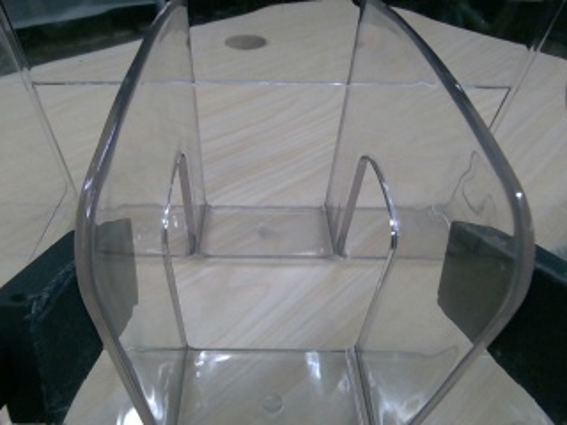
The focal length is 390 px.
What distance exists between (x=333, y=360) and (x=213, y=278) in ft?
0.247

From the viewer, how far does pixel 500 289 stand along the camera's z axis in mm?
70

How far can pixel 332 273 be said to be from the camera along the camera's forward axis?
0.709 ft

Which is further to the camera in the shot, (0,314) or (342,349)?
(342,349)

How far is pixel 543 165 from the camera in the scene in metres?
0.301

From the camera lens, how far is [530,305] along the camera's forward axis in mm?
72

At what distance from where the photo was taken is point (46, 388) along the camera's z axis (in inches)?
2.40

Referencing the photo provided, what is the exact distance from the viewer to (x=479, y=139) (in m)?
0.074

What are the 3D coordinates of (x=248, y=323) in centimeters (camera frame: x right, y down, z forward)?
(-1.8, 5.5, 19.1)

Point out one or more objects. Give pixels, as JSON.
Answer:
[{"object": "curved clear walls", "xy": [144, 177]}]

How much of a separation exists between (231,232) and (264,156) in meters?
0.081

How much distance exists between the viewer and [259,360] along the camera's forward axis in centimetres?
17.7

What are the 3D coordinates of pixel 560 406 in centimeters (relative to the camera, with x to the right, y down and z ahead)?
(4.7, 3.3, 6.9)

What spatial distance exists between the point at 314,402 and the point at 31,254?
0.176 meters

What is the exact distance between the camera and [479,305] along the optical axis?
0.251 ft

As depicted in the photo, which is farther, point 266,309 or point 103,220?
point 266,309

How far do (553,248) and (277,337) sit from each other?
17.6cm

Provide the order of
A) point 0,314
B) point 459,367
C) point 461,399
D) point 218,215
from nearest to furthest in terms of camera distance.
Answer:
point 0,314
point 459,367
point 461,399
point 218,215
